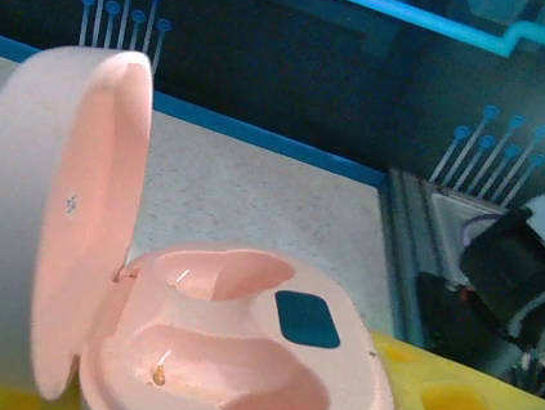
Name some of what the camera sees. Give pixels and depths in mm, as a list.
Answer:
- case (240, 364): 65 mm

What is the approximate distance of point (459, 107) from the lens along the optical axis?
67.1cm

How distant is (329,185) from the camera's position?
64.6 centimetres

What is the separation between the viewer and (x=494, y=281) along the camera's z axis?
397 mm

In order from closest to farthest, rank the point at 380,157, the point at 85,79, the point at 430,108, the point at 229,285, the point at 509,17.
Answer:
the point at 85,79
the point at 229,285
the point at 509,17
the point at 430,108
the point at 380,157

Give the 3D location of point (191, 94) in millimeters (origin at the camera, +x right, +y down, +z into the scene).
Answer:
(-117, -158, 705)

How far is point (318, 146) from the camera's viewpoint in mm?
728

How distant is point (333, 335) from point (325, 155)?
0.667 m

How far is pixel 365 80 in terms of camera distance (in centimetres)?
66.4

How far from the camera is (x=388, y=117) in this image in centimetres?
69.1

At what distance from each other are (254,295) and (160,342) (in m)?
0.018

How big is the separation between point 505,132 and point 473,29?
0.150 m

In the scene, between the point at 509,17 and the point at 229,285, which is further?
the point at 509,17

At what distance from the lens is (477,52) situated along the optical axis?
2.066ft

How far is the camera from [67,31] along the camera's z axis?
67.2 cm

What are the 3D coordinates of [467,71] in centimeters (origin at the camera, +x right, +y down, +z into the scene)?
(24.4, -16.8, 64.4)

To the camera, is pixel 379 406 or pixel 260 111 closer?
pixel 379 406
